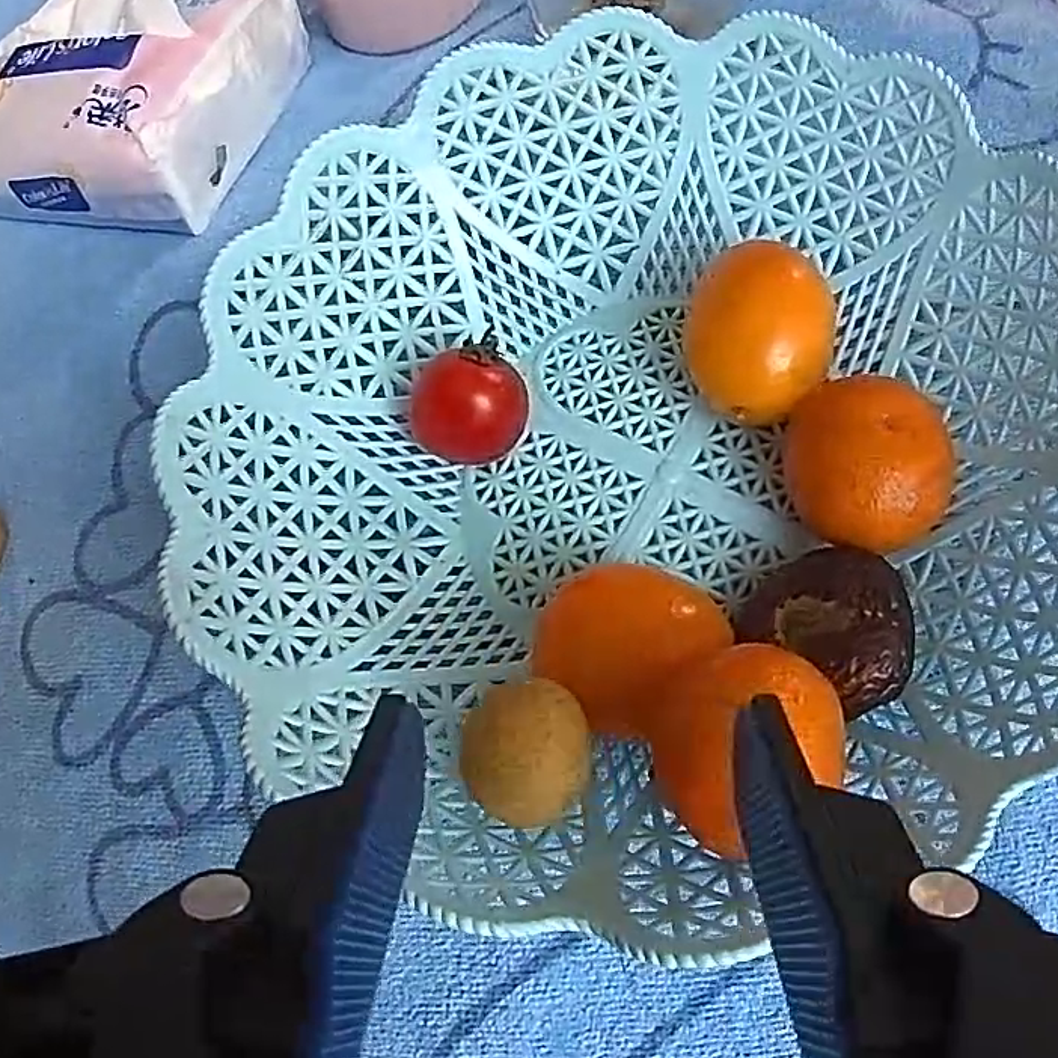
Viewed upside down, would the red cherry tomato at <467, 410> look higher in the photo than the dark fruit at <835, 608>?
no
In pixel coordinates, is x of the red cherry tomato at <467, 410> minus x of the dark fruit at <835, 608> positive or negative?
negative
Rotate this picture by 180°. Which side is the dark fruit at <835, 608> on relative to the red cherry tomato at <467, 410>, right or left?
left
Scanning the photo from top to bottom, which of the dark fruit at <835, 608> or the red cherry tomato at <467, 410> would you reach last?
the dark fruit
